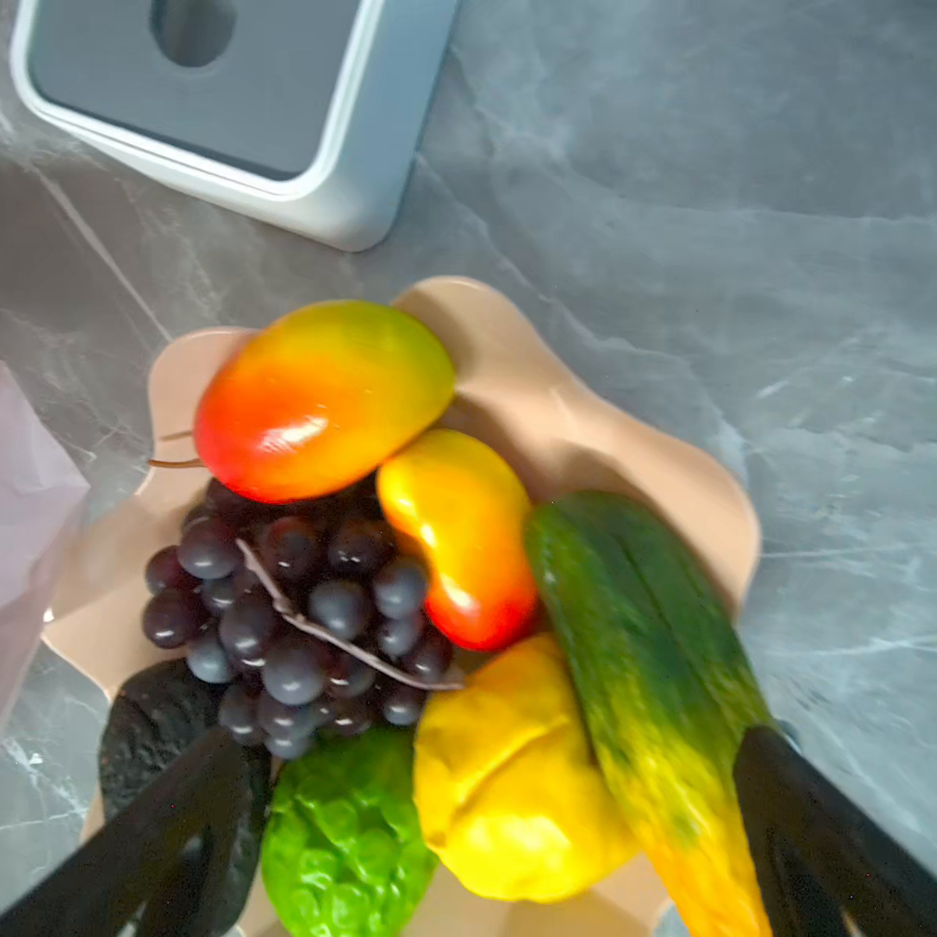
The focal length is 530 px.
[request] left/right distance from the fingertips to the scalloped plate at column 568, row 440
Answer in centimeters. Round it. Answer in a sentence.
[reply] The lateral shift required before the jaws line up with the scalloped plate at column 568, row 440 is 2 centimeters right.
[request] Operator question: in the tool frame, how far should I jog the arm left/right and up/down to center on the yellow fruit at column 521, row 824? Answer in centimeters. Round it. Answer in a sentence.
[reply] Aligning the claw with the yellow fruit at column 521, row 824 in the gripper's frame takes 1 centimeter right and 6 centimeters down.
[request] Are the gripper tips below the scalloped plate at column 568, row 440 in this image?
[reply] Yes.
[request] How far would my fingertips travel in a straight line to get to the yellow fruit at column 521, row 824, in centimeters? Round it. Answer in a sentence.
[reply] The distance separating the yellow fruit at column 521, row 824 from the fingertips is 7 centimeters.
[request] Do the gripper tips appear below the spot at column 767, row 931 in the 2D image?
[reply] No.
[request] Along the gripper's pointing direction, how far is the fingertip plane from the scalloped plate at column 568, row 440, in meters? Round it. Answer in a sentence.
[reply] Measured along the approach axis, the fingertips are short of the scalloped plate at column 568, row 440 by 0.10 meters.
